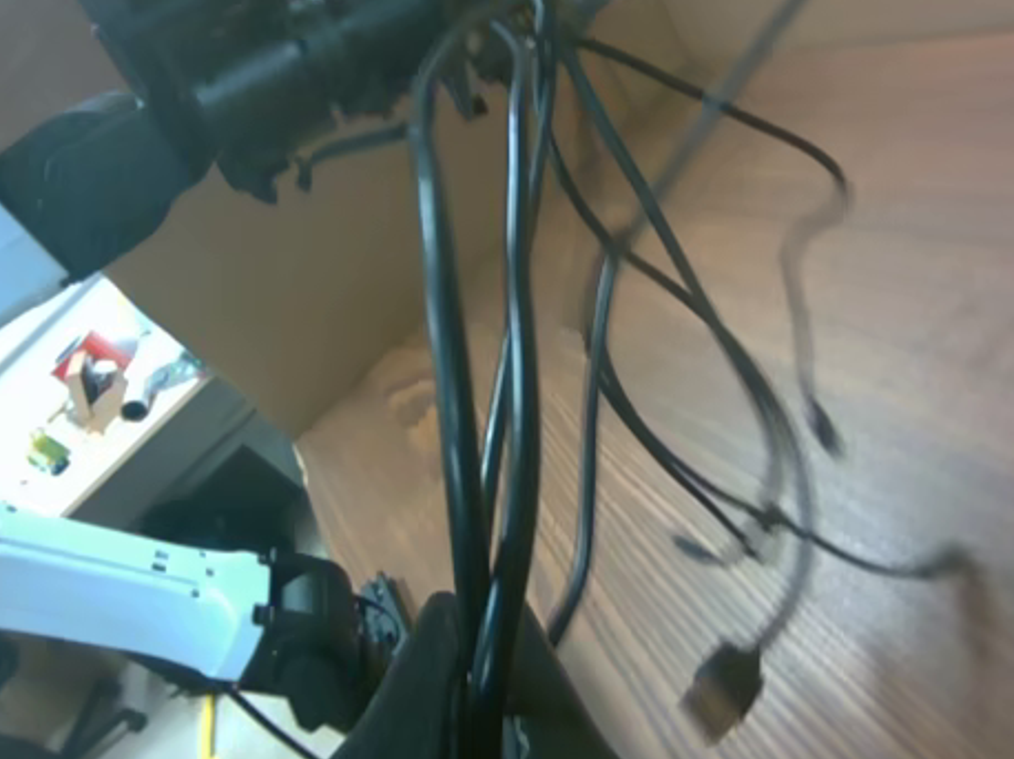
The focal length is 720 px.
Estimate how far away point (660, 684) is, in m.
0.43
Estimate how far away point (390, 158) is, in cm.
93.7
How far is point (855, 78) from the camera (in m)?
0.74
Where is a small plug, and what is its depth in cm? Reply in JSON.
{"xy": [727, 684], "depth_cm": 40.8}
